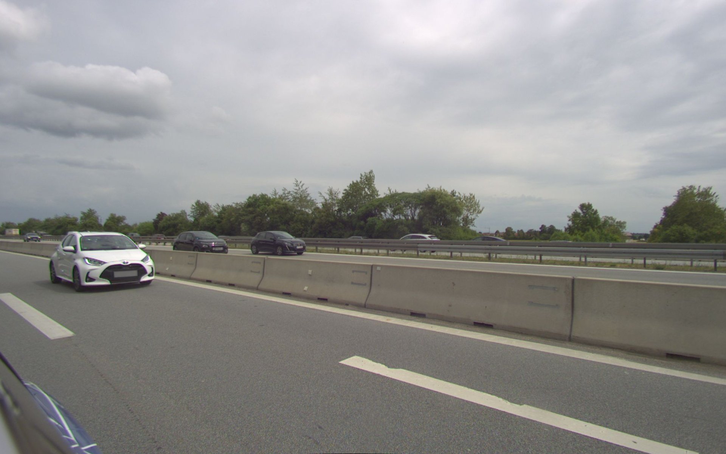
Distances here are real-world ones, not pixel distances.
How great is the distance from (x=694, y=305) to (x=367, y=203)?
5991 cm

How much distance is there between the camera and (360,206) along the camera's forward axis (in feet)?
198

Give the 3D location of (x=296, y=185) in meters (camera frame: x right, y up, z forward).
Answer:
(-12.24, 7.78, 75.47)

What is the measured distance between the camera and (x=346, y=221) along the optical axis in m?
67.5

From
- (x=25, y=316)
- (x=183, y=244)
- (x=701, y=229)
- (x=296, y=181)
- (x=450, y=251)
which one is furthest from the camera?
(x=296, y=181)

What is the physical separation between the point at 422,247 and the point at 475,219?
43232 millimetres

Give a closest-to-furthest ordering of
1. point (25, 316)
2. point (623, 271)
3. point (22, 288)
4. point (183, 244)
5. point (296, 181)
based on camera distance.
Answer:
point (25, 316) → point (22, 288) → point (623, 271) → point (183, 244) → point (296, 181)

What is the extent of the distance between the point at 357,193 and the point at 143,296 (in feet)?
175

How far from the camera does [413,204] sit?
51.7 m

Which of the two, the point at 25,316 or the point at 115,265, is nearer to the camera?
the point at 25,316

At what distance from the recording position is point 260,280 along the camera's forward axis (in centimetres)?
948

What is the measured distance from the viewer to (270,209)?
2992 inches

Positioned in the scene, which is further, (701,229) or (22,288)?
(701,229)

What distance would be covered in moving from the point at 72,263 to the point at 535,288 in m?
11.5

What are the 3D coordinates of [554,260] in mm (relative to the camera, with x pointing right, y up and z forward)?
(8859, -1533, 16988)

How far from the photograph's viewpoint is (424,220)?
167 feet

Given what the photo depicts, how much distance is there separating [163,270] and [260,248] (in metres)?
11.1

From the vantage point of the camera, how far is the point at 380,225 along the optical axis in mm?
53087

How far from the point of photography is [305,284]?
845 cm

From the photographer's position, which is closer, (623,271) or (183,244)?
(623,271)

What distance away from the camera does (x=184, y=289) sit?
9.74 meters

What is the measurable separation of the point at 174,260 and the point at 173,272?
1.64 ft

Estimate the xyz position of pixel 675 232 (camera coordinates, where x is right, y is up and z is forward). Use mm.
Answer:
(41301, -859, 48925)
